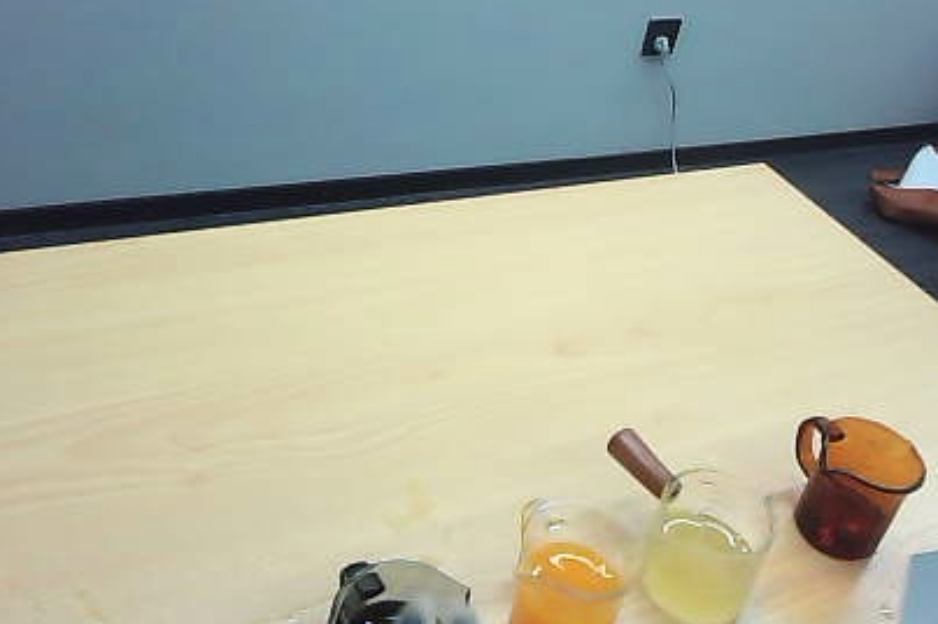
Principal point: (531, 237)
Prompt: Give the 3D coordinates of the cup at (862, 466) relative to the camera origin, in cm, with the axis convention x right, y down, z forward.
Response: [18.9, 13.1, 60.6]

